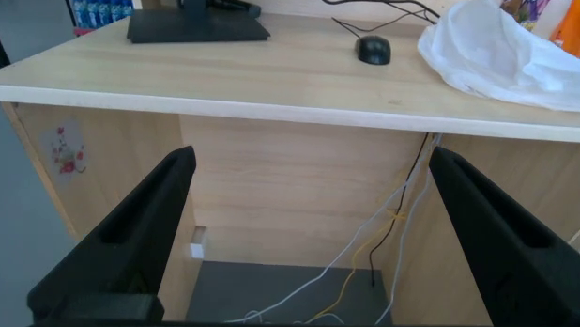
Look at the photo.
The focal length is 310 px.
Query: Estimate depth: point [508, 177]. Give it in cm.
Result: 59.8 cm
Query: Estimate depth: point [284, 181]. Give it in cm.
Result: 97.7 cm
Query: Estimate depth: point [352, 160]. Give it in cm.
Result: 91.6 cm
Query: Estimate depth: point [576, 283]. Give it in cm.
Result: 6.9 cm
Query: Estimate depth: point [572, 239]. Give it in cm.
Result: 47.1 cm
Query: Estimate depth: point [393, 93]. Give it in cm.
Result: 38.6 cm
